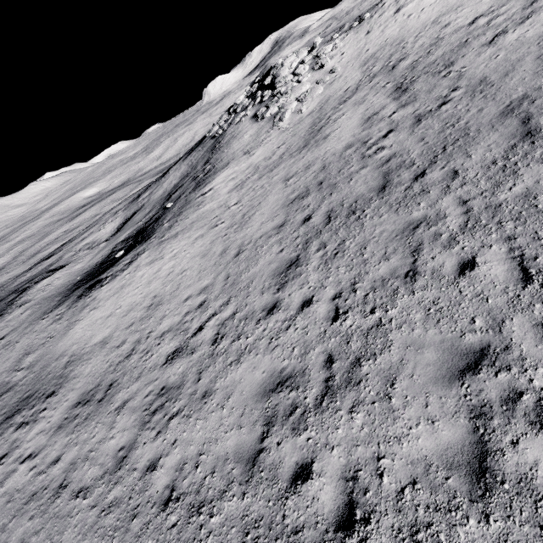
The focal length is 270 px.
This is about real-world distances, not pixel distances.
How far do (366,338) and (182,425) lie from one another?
17.6 ft

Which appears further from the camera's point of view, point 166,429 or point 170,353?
point 170,353

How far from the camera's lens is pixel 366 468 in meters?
4.88

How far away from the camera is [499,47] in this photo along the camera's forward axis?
37.5 feet

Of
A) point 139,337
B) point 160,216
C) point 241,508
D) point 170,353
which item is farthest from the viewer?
point 160,216

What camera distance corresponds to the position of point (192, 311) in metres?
10.7

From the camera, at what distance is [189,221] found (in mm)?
16656

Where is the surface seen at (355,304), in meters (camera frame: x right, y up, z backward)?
(2.27, -0.88, -7.29)

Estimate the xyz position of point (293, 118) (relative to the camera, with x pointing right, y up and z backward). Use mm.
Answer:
(1498, 10603, -18797)

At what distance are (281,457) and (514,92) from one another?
13510 millimetres

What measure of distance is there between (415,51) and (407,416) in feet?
61.5

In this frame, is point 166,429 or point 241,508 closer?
point 241,508

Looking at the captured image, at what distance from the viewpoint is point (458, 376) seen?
5.14 m

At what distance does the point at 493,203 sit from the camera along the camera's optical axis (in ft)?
23.6

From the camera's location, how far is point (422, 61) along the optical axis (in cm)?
1405

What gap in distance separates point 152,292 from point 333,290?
9.10 metres

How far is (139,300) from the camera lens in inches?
514

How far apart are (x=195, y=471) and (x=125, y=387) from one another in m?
4.64

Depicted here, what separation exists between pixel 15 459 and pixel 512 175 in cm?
1796

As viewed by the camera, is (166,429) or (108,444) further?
(108,444)

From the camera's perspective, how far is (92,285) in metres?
16.9

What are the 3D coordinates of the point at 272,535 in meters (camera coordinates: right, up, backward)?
(0.02, -4.74, -4.87)

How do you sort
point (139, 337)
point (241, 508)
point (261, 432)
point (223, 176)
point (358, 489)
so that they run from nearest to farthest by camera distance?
point (358, 489)
point (241, 508)
point (261, 432)
point (139, 337)
point (223, 176)
